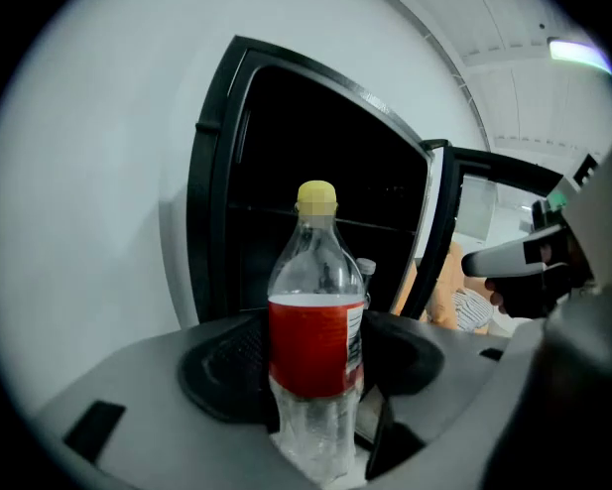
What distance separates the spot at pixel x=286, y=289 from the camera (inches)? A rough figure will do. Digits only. 3
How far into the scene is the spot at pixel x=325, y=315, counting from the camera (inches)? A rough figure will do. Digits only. 3
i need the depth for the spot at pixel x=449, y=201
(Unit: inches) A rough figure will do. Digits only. 8
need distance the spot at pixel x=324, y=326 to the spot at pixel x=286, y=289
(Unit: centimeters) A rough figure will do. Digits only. 3
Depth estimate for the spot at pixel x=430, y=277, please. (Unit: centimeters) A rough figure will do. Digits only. 23
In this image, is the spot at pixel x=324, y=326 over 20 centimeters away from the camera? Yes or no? no
